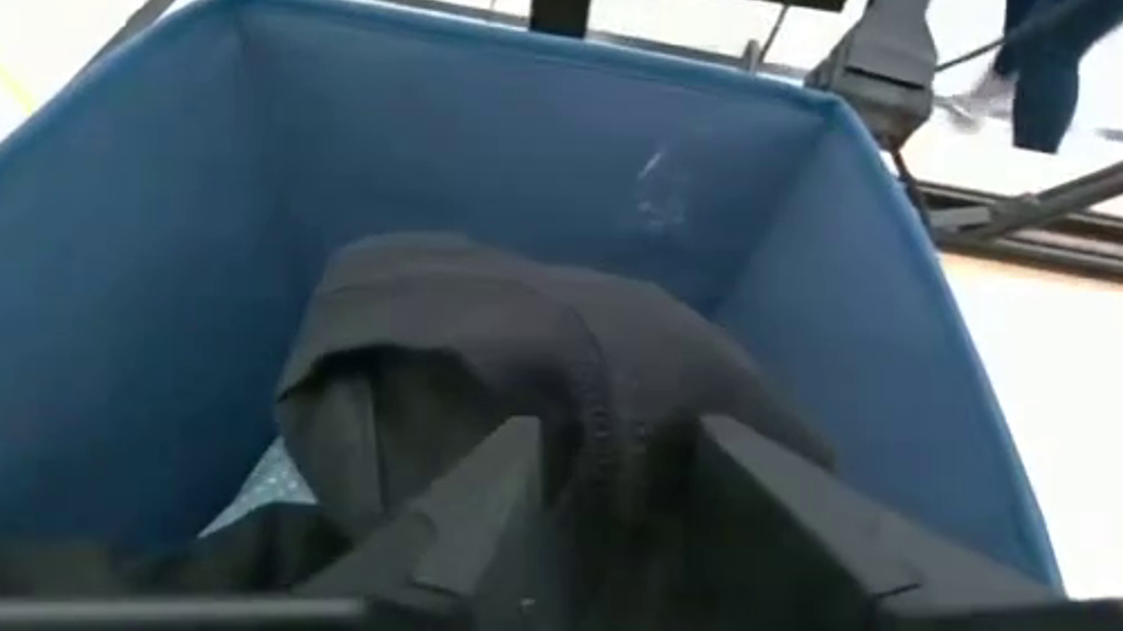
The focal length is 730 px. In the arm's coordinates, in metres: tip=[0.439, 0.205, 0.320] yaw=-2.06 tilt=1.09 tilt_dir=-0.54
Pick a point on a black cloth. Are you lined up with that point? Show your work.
Black cloth: at (612, 430)
Where the gripper would land if it went straight down: (605, 461)
Offset right in the picture ≈ 0.001 m
Offset up in the picture ≈ 0.005 m
Picture right, in the arm's axes = (cos(yaw), sin(yaw)) = (cos(-2.06), sin(-2.06)) = (-0.470, -0.883)
Picture up, in the arm's axes = (-sin(yaw), cos(yaw)) = (0.883, -0.470)
Move = offset right · picture right + offset up · picture up = 0.001 · (-0.470, -0.883) + 0.005 · (0.883, -0.470) = (0.004, -0.003) m
Target = tip + move = (0.439, 0.205) + (0.004, -0.003) = (0.443, 0.202) m
Length of the move = √(0.004² + (-0.003)²) = 0.005 m
Lined up (within 0.02 m)? 0.005 < 0.02, so yes
